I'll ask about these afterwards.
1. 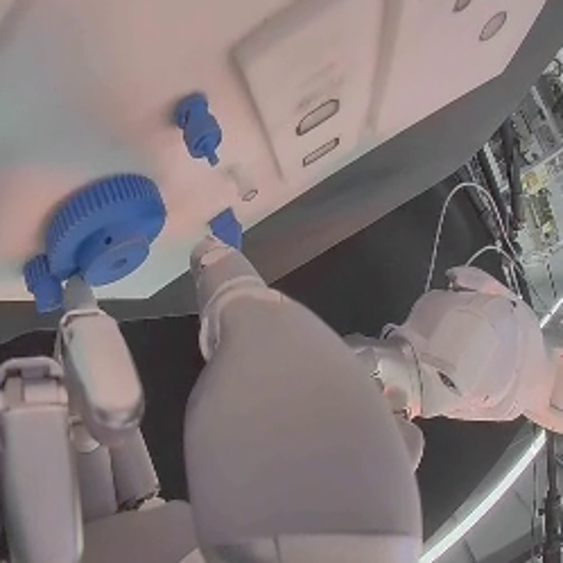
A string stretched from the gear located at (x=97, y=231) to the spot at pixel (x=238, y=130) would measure 7.4 cm.
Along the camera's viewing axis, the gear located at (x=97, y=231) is 11.2 cm out.
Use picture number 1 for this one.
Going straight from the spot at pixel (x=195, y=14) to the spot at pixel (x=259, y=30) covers 2.5 cm.
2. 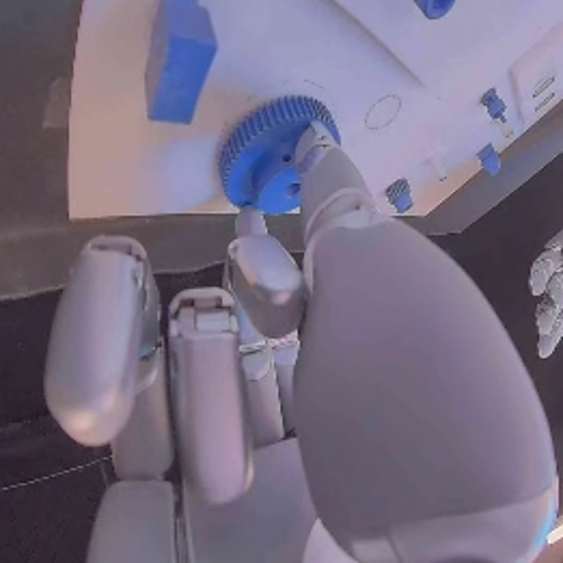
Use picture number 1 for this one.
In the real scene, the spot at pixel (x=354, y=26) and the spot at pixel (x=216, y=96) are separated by 5.8 cm, point to point.
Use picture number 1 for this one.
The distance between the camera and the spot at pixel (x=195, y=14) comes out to 7.4 cm.
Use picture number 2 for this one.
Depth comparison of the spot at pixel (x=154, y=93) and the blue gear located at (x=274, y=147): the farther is the blue gear located at (x=274, y=147).
